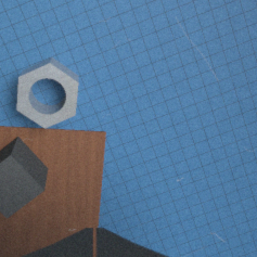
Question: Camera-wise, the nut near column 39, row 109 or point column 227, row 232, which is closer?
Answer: the nut near column 39, row 109

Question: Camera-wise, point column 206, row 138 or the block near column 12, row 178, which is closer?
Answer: the block near column 12, row 178

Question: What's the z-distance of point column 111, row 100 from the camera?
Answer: 24.5 centimetres

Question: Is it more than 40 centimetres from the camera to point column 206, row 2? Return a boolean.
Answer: false

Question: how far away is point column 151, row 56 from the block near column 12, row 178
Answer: 10.3 centimetres

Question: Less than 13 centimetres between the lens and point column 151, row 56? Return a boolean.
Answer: false

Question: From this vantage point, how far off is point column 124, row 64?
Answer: 23.9 centimetres

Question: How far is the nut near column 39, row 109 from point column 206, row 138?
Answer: 10.3 centimetres

